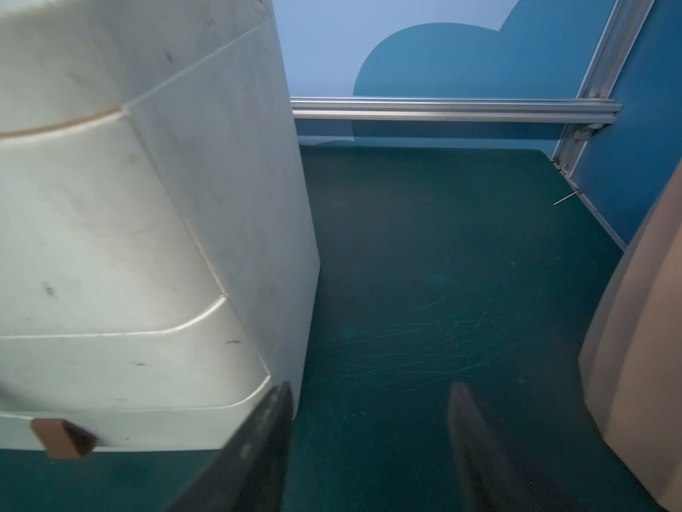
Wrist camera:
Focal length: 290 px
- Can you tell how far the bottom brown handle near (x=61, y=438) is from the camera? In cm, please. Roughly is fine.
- 19 cm
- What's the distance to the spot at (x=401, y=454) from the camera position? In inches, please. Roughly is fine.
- 9 in
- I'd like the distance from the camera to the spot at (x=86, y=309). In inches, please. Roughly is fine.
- 5 in
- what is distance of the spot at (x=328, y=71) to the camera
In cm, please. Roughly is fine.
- 50 cm
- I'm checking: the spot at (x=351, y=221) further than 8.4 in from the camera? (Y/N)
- Y
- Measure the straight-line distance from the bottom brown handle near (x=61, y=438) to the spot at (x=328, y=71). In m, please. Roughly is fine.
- 0.53 m
